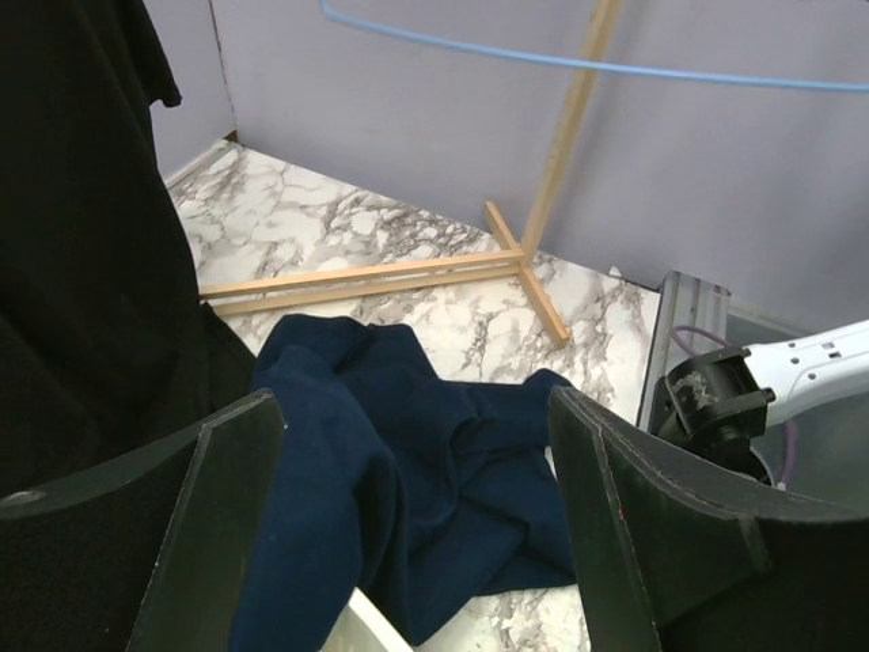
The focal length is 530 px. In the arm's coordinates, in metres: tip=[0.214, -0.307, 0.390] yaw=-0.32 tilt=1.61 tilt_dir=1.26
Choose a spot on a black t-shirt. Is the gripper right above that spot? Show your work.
Black t-shirt: at (82, 243)
Going straight down, the gripper lands: below the picture
Error right in the picture ≈ -0.254 m
Error up in the picture ≈ 0.241 m
Picture right, in the arm's axes = (cos(yaw), sin(yaw)) = (cos(-0.32), sin(-0.32)) = (0.949, -0.315)
Picture up, in the arm's axes = (-sin(yaw), cos(yaw)) = (0.315, 0.949)
Move = error right × picture right + error up × picture up = -0.254 × (0.949, -0.315) + 0.241 × (0.315, 0.949) = (-0.165, 0.309) m
New position = tip + move = (0.214, -0.307) + (-0.165, 0.309) = (0.049, 0.002) m
Length of the move = √((-0.165)² + 0.309²) = 0.350 m
Lined up (within 0.02 m)? 0.350 ≥ 0.02, so no
